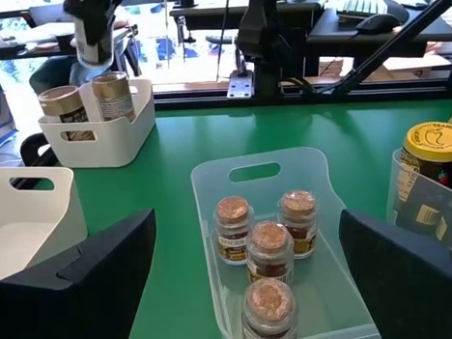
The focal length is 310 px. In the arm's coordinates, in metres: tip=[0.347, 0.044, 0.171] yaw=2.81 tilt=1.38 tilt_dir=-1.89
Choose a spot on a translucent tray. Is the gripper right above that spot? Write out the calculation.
Translucent tray: at (333, 318)
Where the gripper would land: below the picture
Offset right in the picture ≈ 0.076 m
Offset up in the picture ≈ 0.075 m
Picture right, in the arm's axes = (cos(yaw), sin(yaw)) = (cos(2.81), sin(2.81)) = (-0.946, 0.326)
Picture up, in the arm's axes = (-sin(yaw), cos(yaw)) = (-0.326, -0.946)
Move = offset right × picture right + offset up × picture up = 0.076 × (-0.946, 0.326) + 0.075 × (-0.326, -0.946) = (-0.096, -0.046) m
New position = tip + move = (0.347, 0.044) + (-0.096, -0.046) = (0.251, -0.002) m
Distance to move = √((-0.096)² + (-0.046)²) = 0.106 m
Lined up (within 0.02 m)? 0.106 ≥ 0.02, so no
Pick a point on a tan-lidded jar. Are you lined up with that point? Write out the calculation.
Tan-lidded jar: at (234, 210)
Where the gripper would land: below the picture
Offset right in the picture ≈ 0.000 m
Offset up in the picture ≈ 0.143 m
Picture right, in the arm's axes = (cos(yaw), sin(yaw)) = (cos(2.81), sin(2.81)) = (-0.946, 0.326)
Picture up, in the arm's axes = (-sin(yaw), cos(yaw)) = (-0.326, -0.946)
Move = offset right × picture right + offset up × picture up = 0.000 × (-0.946, 0.326) + 0.143 × (-0.326, -0.946) = (-0.047, -0.135) m
New position = tip + move = (0.347, 0.044) + (-0.047, -0.135) = (0.300, -0.091) m
Distance to move = √((-0.047)² + (-0.135)²) = 0.143 m
Lined up (within 0.02 m)? 0.143 ≥ 0.02, so no
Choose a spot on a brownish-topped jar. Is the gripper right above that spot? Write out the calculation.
Brownish-topped jar: at (296, 216)
Where the gripper would land: below the picture
Offset right in the picture ≈ 0.057 m
Offset up in the picture ≈ 0.137 m
Picture right, in the arm's axes = (cos(yaw), sin(yaw)) = (cos(2.81), sin(2.81)) = (-0.946, 0.326)
Picture up, in the arm's axes = (-sin(yaw), cos(yaw)) = (-0.326, -0.946)
Move = offset right × picture right + offset up × picture up = 0.057 × (-0.946, 0.326) + 0.137 × (-0.326, -0.946) = (-0.099, -0.111) m
New position = tip + move = (0.347, 0.044) + (-0.099, -0.111) = (0.248, -0.067) m
Distance to move = √((-0.099)² + (-0.111)²) = 0.149 m
Lined up (within 0.02 m)? 0.149 ≥ 0.02, so no
